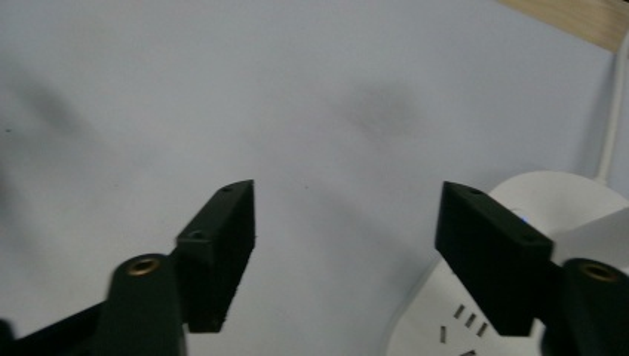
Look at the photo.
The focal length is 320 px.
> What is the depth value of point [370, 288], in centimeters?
19.9
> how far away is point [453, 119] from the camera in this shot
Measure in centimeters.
24.2
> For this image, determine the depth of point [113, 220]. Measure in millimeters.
233
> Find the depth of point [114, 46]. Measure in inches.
12.1
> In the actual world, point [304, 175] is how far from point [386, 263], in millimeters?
82
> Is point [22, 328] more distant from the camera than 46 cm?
no
